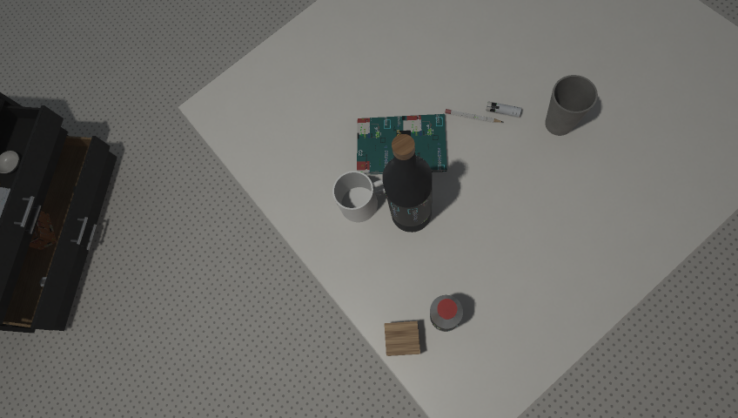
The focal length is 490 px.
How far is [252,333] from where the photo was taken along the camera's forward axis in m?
1.767

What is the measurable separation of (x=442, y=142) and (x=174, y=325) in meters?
1.344

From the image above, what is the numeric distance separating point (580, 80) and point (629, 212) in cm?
25.0

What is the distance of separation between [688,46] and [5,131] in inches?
81.41

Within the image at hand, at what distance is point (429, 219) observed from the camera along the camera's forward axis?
35.44 inches

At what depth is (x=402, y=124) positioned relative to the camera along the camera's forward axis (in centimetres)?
96.8

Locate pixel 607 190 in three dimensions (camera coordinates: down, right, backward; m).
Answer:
(-0.034, 0.436, -0.890)

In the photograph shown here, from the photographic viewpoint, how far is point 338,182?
2.883 ft

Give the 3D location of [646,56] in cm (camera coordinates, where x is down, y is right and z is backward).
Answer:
(-30.1, 54.6, -96.2)

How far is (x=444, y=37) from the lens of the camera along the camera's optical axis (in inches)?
40.54

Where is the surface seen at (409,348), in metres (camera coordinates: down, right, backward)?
(0.231, 0.067, -0.806)

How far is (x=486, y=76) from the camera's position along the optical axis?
99.0 centimetres

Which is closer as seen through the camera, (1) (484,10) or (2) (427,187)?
(2) (427,187)

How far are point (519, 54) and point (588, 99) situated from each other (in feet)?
0.654

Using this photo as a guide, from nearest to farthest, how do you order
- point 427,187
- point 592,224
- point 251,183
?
point 427,187 → point 592,224 → point 251,183

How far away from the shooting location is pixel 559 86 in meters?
0.864

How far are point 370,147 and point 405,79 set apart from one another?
172 millimetres

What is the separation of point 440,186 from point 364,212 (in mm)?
161

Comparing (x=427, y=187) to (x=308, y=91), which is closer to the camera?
(x=427, y=187)

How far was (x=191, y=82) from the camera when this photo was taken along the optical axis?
213.3 centimetres

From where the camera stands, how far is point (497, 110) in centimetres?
94.9

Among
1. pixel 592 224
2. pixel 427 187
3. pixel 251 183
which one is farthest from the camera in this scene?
pixel 251 183
